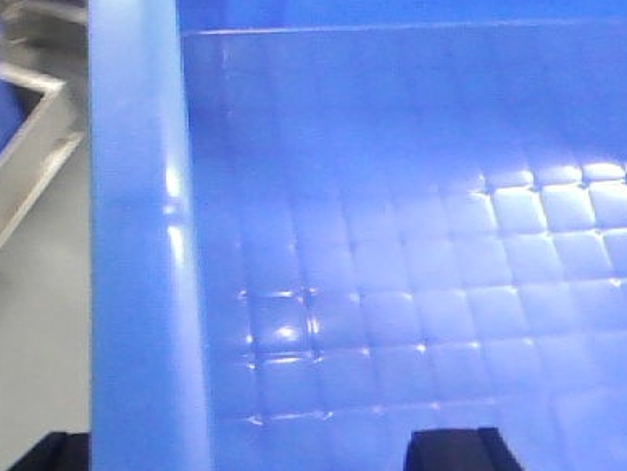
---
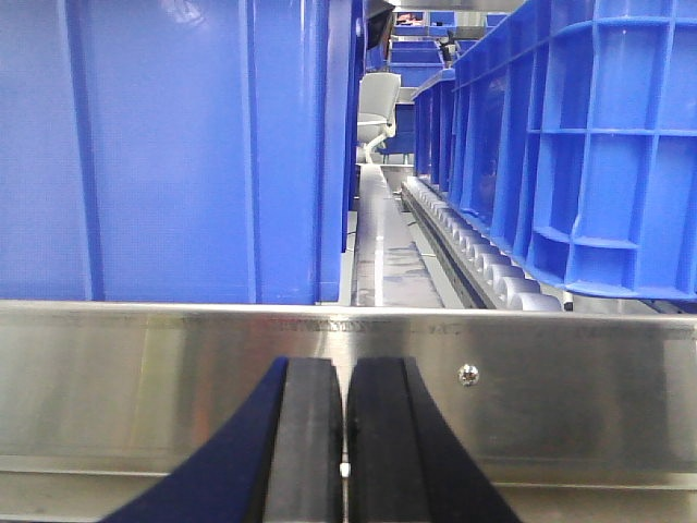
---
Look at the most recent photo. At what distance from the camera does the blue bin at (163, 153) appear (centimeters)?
23.8 cm

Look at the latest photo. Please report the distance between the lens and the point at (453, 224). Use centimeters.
57.4 cm

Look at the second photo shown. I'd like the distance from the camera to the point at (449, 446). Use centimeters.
8.2 cm

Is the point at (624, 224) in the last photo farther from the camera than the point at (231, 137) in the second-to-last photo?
No

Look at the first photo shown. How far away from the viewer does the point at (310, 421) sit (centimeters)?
27.2 cm

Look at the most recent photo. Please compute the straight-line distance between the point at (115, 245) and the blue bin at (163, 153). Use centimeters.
4.9 cm

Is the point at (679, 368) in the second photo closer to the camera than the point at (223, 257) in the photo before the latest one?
Yes

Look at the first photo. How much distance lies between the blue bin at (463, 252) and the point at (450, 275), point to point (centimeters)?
1.3 cm

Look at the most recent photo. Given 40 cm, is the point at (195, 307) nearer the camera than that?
Yes

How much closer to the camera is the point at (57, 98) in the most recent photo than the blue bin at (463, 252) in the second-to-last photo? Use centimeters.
8.0 cm

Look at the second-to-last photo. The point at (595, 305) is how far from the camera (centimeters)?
30.0 cm

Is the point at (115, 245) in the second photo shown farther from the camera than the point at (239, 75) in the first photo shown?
No

